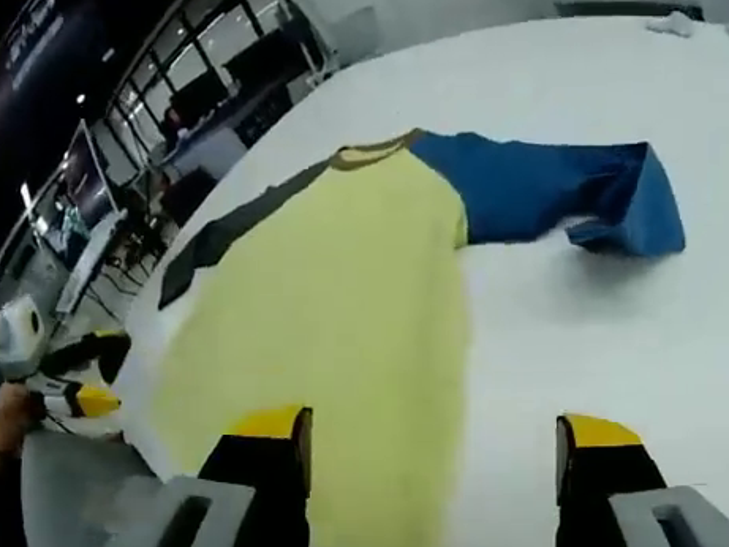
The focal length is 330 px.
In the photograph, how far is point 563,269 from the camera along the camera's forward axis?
0.199 meters

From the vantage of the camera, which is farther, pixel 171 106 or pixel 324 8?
pixel 171 106

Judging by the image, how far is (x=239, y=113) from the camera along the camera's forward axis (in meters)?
1.956

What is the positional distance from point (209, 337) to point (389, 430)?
25.3 cm

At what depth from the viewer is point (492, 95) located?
416 millimetres

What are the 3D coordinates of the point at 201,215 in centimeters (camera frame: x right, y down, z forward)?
(-36.6, -12.1, 67.1)

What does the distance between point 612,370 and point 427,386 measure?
0.113 m

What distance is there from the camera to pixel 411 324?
0.767 ft

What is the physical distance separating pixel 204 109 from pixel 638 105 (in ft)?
10.049

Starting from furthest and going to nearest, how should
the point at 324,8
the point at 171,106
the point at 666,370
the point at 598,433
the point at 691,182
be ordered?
the point at 171,106 → the point at 324,8 → the point at 691,182 → the point at 666,370 → the point at 598,433

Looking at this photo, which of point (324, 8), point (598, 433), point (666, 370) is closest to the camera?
point (598, 433)

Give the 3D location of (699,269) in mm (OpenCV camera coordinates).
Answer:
(219, 0, 137)

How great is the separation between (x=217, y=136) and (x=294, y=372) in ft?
7.397

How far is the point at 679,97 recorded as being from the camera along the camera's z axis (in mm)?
235

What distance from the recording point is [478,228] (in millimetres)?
257

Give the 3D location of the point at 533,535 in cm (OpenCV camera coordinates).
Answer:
(7.5, 13.4, 11.2)

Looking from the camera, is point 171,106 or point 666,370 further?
point 171,106

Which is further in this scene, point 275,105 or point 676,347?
point 275,105

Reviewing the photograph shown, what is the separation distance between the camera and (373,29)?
5.778 ft

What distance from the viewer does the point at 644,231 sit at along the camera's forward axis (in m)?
0.154

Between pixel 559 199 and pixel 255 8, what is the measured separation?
3884 mm

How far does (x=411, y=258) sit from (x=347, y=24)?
2.298 meters

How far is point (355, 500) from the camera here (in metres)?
0.171
